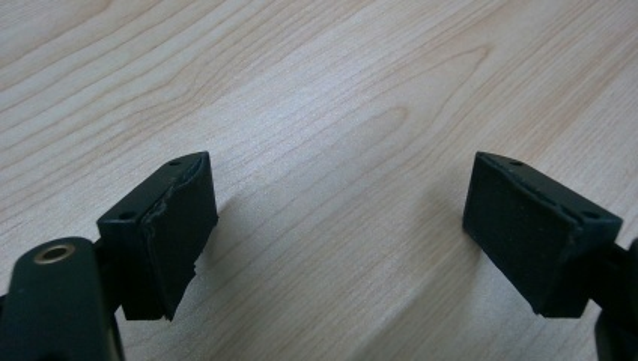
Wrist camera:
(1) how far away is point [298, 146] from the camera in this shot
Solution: 112 mm
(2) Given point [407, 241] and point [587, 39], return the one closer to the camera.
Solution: Point [407, 241]
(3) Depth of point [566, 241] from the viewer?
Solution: 58 mm
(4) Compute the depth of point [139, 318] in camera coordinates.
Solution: 66 mm
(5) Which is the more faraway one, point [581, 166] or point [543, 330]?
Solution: Point [581, 166]
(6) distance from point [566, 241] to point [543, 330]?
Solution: 47 mm
